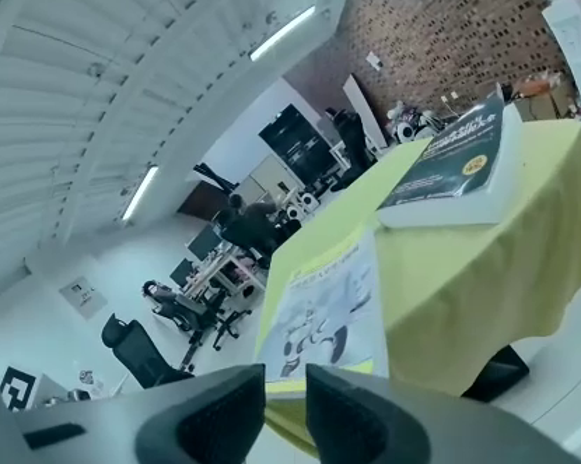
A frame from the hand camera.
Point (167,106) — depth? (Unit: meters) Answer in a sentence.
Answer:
Measured from the camera, point (167,106) is 2.68m away.
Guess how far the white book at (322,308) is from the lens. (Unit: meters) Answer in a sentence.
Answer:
Relative to the camera, the white book at (322,308) sits at a depth of 0.25m.
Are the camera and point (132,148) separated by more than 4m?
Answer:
no
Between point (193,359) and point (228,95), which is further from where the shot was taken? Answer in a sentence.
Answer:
Of point (228,95) and point (193,359), the more remote from the camera is point (228,95).
